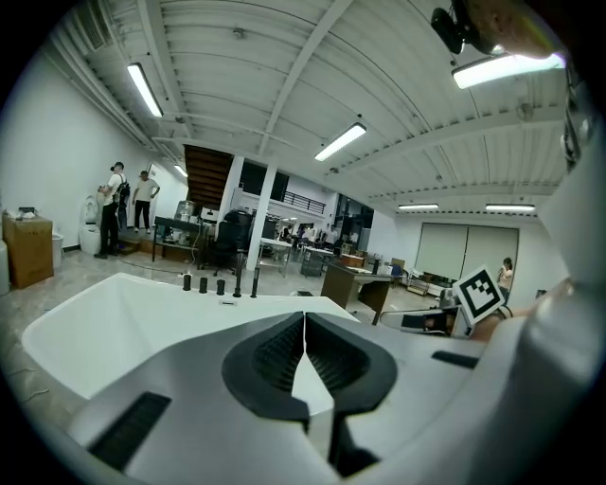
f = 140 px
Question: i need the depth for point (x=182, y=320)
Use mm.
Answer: 485

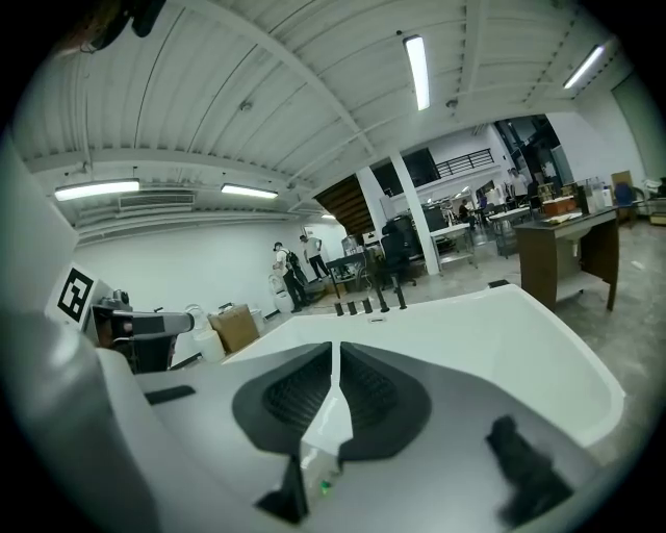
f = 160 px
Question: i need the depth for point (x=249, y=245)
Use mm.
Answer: 3797

